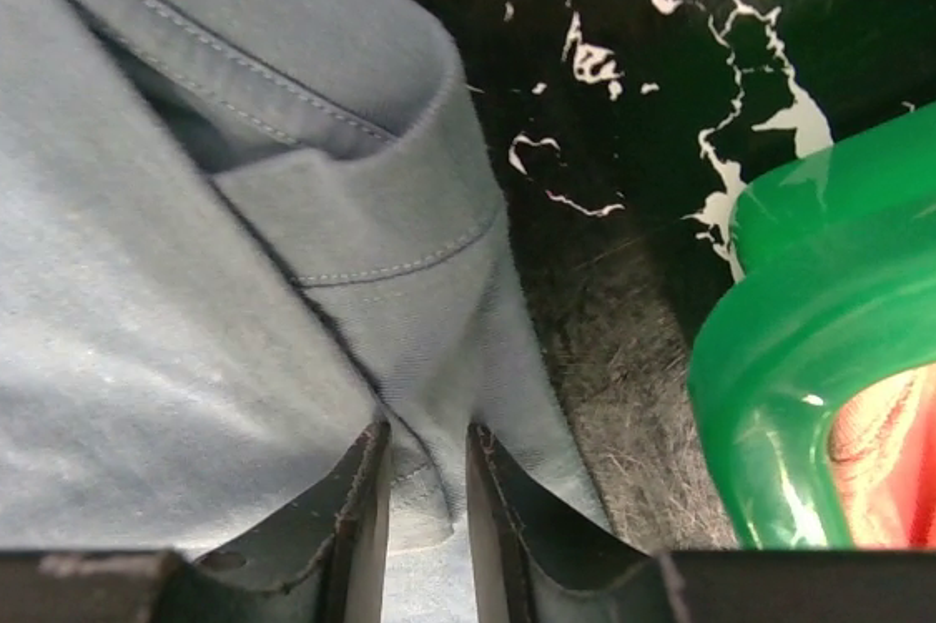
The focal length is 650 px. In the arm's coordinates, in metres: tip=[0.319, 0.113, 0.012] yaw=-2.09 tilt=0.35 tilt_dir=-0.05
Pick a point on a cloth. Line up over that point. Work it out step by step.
Cloth: pixel (200, 225)
Going straight down, the gripper lands at: (426, 442)
Offset right in the picture ≈ -0.041 m
Offset up in the picture ≈ 0.053 m
Picture right, in the arm's axes = (cos(yaw), sin(yaw)) = (cos(-2.09), sin(-2.09)) = (-0.496, -0.868)
Picture up, in the arm's axes = (-sin(yaw), cos(yaw)) = (0.868, -0.496)
Move = offset right · picture right + offset up · picture up = -0.041 · (-0.496, -0.868) + 0.053 · (0.868, -0.496) = (0.066, 0.009) m
New position = tip + move = (0.319, 0.113) + (0.066, 0.009) = (0.385, 0.122) m
Distance to move = √(0.066² + 0.009²) = 0.067 m
Lined up already (within 0.02 m)? 0.067 ≥ 0.02, so no
